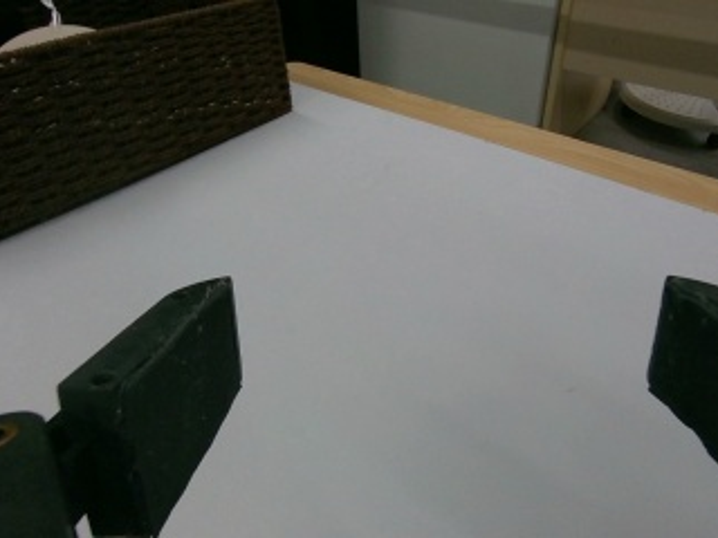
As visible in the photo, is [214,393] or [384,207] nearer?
[214,393]

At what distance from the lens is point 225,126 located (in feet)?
1.627

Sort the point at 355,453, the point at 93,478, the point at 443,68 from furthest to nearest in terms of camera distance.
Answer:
the point at 443,68 > the point at 355,453 > the point at 93,478

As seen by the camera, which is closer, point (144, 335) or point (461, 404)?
point (144, 335)

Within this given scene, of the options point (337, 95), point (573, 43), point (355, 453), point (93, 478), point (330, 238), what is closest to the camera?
point (93, 478)

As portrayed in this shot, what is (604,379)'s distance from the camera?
0.831 feet

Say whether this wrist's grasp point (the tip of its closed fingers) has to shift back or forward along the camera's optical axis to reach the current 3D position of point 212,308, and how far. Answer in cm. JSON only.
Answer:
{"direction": "back", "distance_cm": 2.4}

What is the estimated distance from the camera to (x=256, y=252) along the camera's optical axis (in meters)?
0.365

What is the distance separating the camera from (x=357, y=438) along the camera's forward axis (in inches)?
9.60

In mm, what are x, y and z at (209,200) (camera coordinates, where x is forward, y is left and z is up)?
(424, 125, 58)

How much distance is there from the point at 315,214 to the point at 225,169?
12.2 cm

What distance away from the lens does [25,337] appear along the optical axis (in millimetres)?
320

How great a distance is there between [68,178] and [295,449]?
313mm

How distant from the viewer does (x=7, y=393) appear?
28.8cm

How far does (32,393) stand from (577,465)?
293 millimetres

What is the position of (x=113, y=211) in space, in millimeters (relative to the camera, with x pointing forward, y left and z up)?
(424, 204, 48)

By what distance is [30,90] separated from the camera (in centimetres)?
37.5

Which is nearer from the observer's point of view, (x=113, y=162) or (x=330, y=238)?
(x=330, y=238)

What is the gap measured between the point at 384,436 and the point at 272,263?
160mm

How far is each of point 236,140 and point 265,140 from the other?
1.20 inches

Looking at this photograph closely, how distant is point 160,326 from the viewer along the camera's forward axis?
0.259 feet

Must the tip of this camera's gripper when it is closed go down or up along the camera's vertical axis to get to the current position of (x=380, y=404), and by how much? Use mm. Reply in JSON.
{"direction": "down", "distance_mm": 63}

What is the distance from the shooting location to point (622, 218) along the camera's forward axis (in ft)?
1.172

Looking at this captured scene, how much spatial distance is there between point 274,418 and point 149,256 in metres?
0.181

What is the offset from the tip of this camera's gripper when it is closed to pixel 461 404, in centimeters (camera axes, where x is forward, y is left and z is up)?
(14.1, -3.5, -6.3)

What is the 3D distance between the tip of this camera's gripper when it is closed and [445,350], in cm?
17.6

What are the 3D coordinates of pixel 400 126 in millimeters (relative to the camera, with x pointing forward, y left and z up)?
(503, -44, 148)
